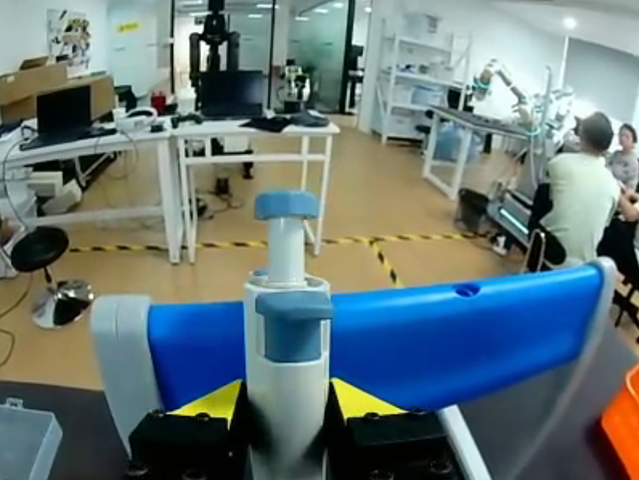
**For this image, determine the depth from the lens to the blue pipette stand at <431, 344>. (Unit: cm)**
14

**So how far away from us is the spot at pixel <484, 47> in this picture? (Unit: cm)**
409

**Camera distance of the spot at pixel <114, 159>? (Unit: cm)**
314

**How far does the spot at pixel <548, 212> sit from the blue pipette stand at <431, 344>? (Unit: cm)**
170

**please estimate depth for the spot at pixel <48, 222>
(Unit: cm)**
170

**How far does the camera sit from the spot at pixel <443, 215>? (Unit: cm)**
267

